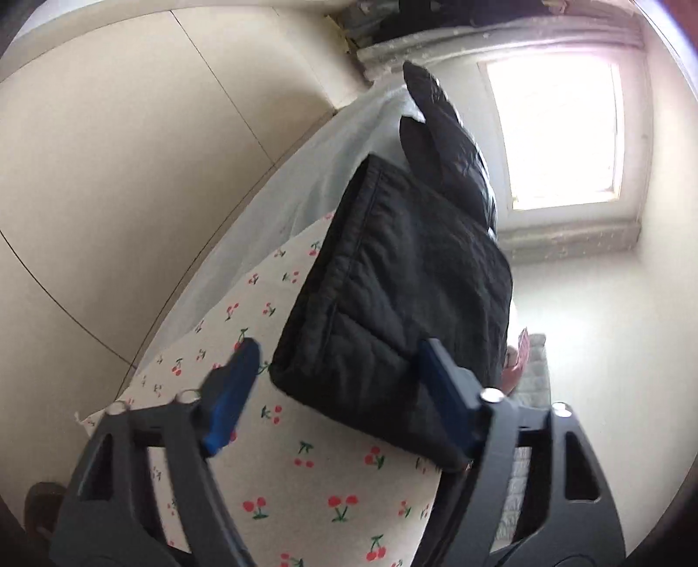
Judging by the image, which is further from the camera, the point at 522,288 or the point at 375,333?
the point at 522,288

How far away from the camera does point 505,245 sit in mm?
2132

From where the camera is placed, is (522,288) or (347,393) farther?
(522,288)

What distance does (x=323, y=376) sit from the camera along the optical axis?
3.69 inches

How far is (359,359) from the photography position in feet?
0.335

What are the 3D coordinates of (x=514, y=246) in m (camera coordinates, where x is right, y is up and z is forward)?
(1.630, 0.263, 2.119)

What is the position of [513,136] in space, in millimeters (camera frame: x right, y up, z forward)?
(1377, 1103, 1589)

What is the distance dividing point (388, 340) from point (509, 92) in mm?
2201

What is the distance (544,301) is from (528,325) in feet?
0.954

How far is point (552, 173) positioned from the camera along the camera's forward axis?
1.699 metres

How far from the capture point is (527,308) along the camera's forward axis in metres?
1.942

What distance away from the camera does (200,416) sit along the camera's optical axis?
0.061 metres

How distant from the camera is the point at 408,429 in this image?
95 mm

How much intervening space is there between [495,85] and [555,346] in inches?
81.44

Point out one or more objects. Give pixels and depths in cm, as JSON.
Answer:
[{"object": "black quilted jacket", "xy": [392, 297], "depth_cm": 12.1}]

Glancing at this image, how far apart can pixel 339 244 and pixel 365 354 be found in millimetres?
52

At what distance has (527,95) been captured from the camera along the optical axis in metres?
1.287

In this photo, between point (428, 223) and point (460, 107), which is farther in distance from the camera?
point (460, 107)
